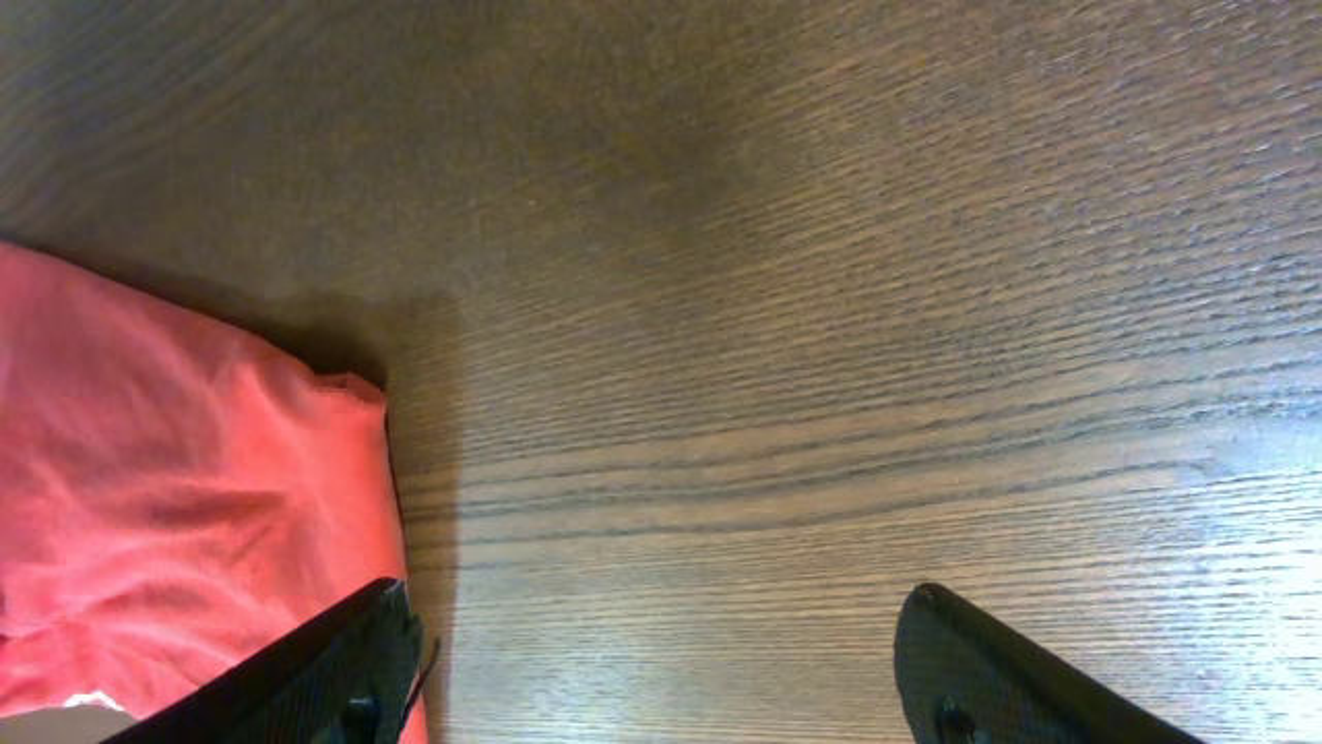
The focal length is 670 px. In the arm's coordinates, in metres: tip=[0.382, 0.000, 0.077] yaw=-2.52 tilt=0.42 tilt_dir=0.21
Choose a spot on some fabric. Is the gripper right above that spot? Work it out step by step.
Fabric: pixel (199, 517)
Spot straight below the gripper: (783, 425)
Offset right in the picture ≈ -0.207 m
Offset up in the picture ≈ -0.057 m
Picture right, in the arm's axes = (cos(yaw), sin(yaw)) = (cos(-2.52), sin(-2.52)) = (-0.813, -0.582)
Picture up, in the arm's axes = (-sin(yaw), cos(yaw)) = (0.582, -0.813)
Move = offset right * picture right + offset up * picture up = -0.207 * (-0.813, -0.582) + (-0.057) * (0.582, -0.813) = (0.135, 0.167) m
New position = tip + move = (0.382, 0.000) + (0.135, 0.167) = (0.517, 0.167) m
Length of the move = sqrt(0.135^2 + 0.167^2) = 0.215 m
Lined up (within 0.02 m)? 0.215 >= 0.02, so no
